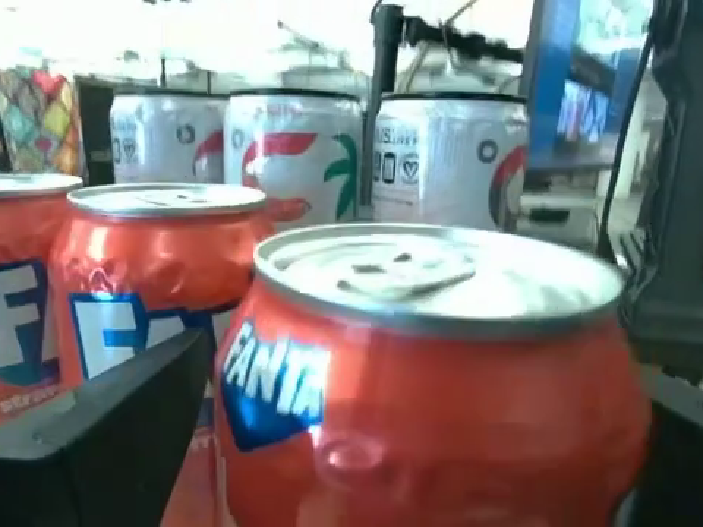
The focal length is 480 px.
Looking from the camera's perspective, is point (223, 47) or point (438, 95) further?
point (223, 47)

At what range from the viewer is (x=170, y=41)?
170.58 inches

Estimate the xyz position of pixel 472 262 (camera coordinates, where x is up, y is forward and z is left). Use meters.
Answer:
(0.000, 0.083, -0.021)

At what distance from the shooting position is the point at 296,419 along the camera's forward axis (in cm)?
6.5

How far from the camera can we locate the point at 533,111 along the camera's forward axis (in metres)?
0.747

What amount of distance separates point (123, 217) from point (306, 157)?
84 mm

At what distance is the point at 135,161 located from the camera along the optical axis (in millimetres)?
197

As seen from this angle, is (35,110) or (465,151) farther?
(35,110)

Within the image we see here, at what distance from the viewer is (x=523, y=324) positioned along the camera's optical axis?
0.061 m

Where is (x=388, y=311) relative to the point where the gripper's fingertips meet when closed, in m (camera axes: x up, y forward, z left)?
(0.014, -0.049, 0.000)

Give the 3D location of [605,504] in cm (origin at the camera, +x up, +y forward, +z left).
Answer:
(-3.2, 6.4, -3.4)

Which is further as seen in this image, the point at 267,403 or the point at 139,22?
the point at 139,22

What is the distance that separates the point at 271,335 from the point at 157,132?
0.510 ft

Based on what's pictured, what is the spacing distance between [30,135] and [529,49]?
5.366 metres

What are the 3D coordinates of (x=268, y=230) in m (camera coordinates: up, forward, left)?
(0.009, 0.129, 0.023)

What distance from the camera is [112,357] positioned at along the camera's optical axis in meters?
0.110

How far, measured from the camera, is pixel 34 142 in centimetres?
467.5

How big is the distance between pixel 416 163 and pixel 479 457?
0.125 m

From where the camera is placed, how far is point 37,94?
4592 mm

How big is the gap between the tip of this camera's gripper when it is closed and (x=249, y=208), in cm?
4.8

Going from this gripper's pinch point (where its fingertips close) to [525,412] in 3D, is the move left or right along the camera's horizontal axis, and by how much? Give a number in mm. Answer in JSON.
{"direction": "right", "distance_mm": 17}

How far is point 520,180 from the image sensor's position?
177 mm

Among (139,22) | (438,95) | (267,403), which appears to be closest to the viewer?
(267,403)

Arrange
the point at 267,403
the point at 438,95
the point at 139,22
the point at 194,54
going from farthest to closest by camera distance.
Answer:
1. the point at 194,54
2. the point at 139,22
3. the point at 438,95
4. the point at 267,403

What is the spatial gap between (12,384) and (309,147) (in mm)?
122

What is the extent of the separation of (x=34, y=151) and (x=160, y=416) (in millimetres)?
5744

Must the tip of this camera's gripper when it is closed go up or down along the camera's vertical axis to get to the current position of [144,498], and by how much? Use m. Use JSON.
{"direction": "down", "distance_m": 0.019}
